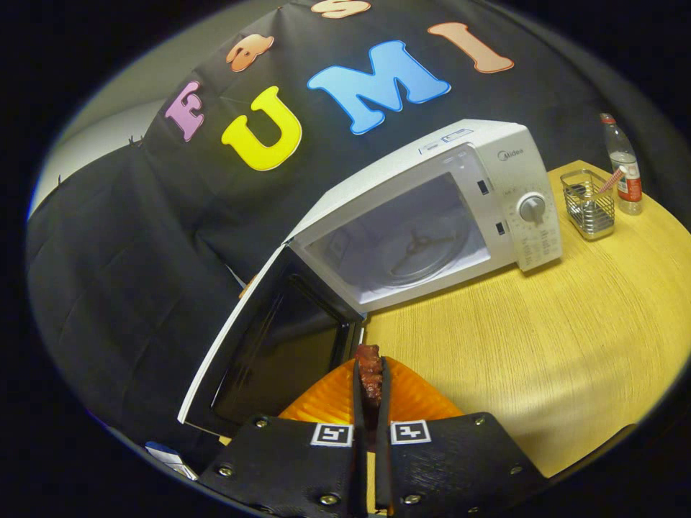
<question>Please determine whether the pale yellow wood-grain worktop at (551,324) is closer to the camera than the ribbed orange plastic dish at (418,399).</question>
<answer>no</answer>
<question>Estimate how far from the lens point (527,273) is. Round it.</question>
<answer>about 28 centimetres</answer>
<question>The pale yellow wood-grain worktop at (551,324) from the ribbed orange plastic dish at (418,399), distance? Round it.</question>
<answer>about 26 centimetres</answer>
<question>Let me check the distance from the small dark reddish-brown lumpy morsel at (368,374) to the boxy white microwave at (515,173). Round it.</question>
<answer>about 27 centimetres</answer>
